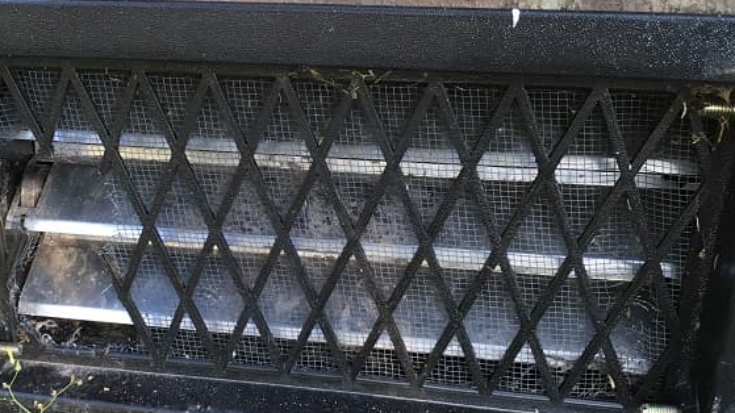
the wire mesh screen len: 277 millimetres.
